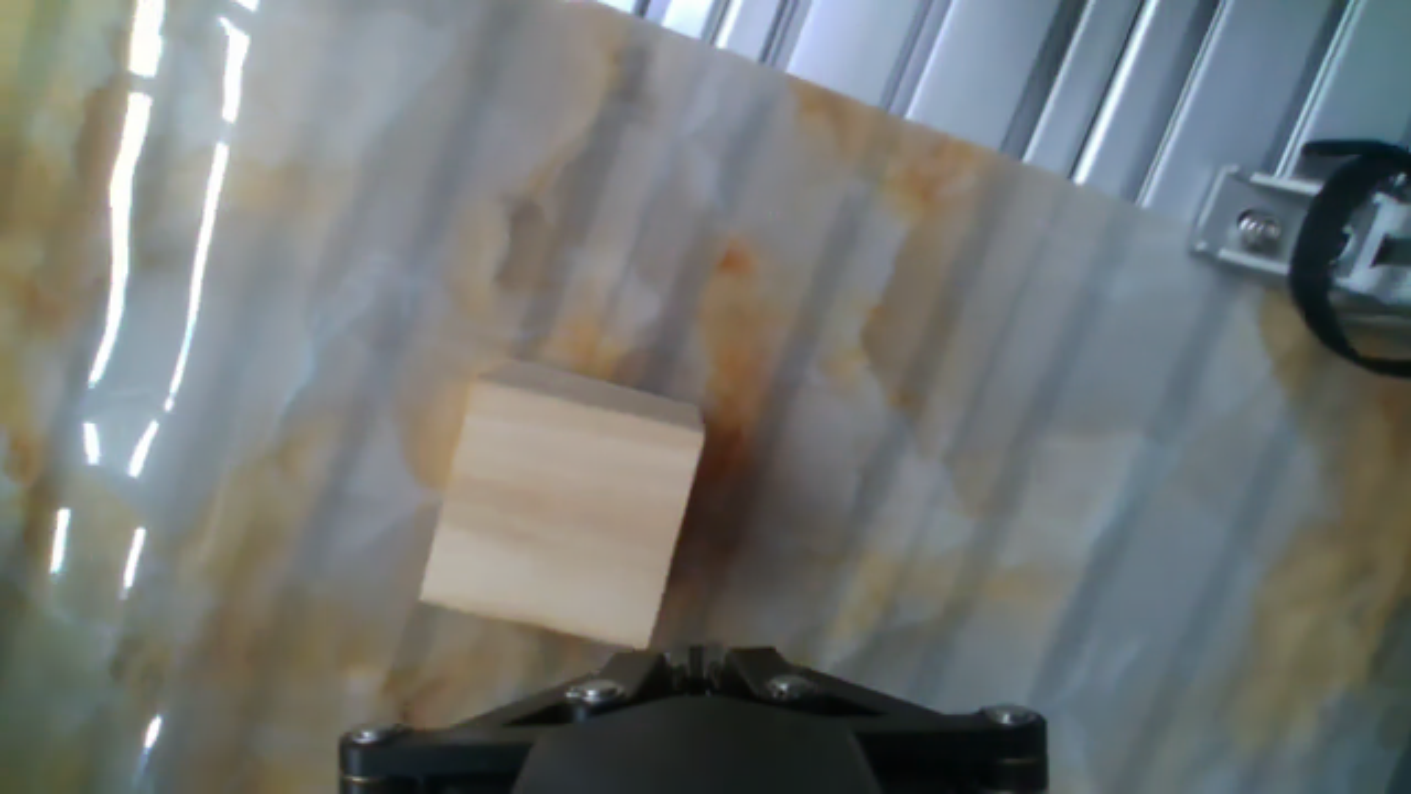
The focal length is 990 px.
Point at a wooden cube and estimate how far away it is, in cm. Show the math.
Position in the image: (576, 448)
Edges: (451, 476), (678, 531)
Span in the image = √((678 − 451)² + (531 − 476)²) = 234 px
Real span ≈ 5.9 cm
Depth = focal length × real span / span in the image = 990 × 5.9 / 234 = 25.0 cm
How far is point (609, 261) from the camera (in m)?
0.30
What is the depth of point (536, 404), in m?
0.25
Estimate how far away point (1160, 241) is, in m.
0.31
